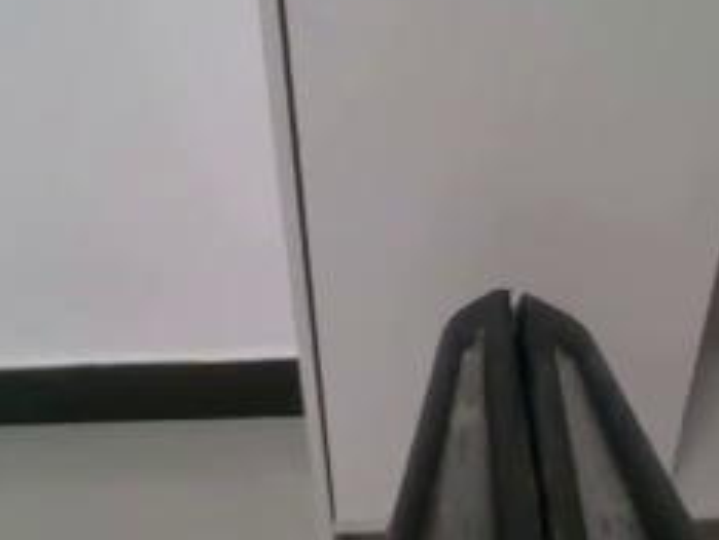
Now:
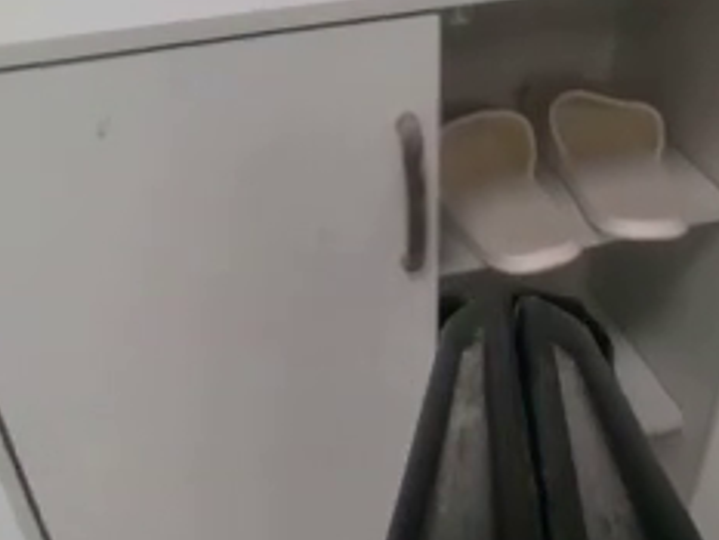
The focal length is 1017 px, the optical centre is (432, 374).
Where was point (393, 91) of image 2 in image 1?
out of view
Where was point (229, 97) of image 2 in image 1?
out of view
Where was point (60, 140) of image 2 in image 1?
out of view
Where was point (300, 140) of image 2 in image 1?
out of view
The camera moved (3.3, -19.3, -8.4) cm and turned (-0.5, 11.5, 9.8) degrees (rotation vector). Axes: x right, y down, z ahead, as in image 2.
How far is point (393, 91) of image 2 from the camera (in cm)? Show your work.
Match in image 1: out of view, so can't triangulate
Estimated depth ≈ 44.1 cm
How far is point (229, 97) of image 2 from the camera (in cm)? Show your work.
Match in image 1: out of view, so can't triangulate
Estimated depth ≈ 41.7 cm
